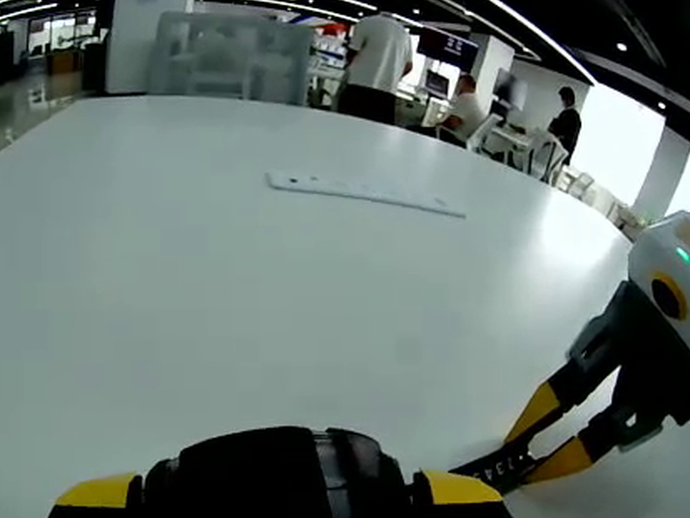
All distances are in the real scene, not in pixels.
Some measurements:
(1) Pixel (184, 263) and pixel (490, 473): distance?
Solution: Roughly 25.4 cm.
(2) Is pixel (64, 59) farther from the camera than pixel (166, 281)?
Solution: Yes.
(3) Pixel (490, 473) and pixel (184, 263): how much farther off is the second one?
Solution: Roughly 8.2 cm.
